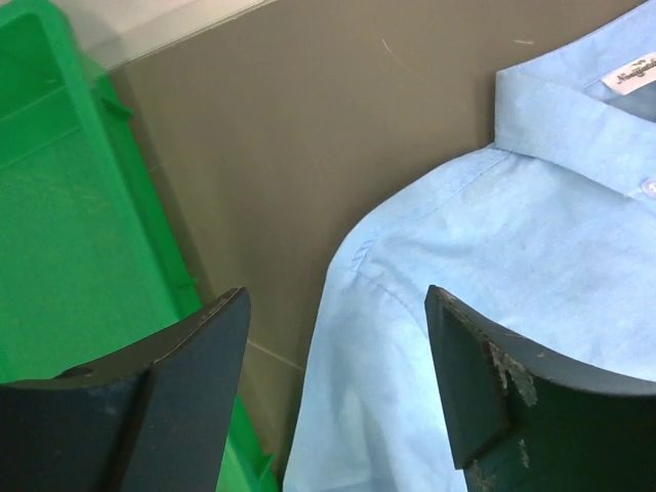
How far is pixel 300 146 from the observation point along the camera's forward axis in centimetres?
26.6

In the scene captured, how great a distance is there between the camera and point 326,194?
0.863 feet

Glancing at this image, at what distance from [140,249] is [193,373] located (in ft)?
0.470

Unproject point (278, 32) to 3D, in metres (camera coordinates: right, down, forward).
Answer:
(-0.037, -0.145, 0.269)

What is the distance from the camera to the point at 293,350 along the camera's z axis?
26.3cm

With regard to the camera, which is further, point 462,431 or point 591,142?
point 591,142

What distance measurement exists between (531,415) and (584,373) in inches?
0.52

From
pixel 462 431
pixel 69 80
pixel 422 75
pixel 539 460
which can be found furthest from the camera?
pixel 422 75

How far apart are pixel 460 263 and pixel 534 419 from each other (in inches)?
7.00

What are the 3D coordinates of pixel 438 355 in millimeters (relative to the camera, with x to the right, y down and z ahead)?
(35, 36, 132)

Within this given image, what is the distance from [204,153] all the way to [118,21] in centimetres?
12.0

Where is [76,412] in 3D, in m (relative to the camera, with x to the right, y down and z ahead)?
(-0.034, 0.022, 0.053)

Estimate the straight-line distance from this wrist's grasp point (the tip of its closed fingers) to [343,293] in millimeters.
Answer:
89

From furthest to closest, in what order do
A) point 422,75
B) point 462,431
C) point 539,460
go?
point 422,75
point 462,431
point 539,460

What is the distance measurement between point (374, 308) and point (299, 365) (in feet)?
0.219

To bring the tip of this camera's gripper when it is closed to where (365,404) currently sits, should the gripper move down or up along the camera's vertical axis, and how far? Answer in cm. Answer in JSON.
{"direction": "down", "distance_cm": 7.2}

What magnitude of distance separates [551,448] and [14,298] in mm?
343

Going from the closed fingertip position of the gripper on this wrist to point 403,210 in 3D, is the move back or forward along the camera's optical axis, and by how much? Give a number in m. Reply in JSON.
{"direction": "forward", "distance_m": 0.087}

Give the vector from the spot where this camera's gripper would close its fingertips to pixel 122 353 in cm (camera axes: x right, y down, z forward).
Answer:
(-4.7, 0.4, -6.2)

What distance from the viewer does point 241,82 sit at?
272 millimetres

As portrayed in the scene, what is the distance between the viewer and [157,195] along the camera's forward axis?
275 mm

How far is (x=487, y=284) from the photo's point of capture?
24.0 centimetres

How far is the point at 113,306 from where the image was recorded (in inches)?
10.74

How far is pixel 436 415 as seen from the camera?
0.789ft

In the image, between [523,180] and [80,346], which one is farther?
[80,346]

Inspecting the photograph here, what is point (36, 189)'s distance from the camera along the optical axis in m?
0.282
